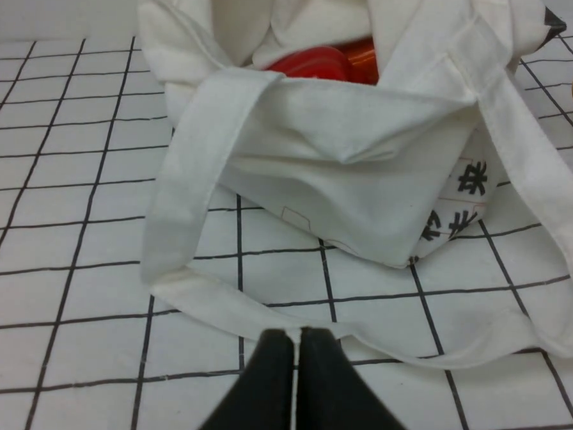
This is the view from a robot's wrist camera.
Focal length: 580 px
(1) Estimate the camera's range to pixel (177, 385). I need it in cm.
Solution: 27cm
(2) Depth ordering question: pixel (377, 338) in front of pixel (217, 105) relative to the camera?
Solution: No
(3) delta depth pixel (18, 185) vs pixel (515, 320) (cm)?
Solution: 11cm
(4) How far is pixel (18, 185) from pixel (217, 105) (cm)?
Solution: 21cm
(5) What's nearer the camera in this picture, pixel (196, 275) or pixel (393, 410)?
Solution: Pixel (393, 410)
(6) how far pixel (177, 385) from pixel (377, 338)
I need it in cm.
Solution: 10cm
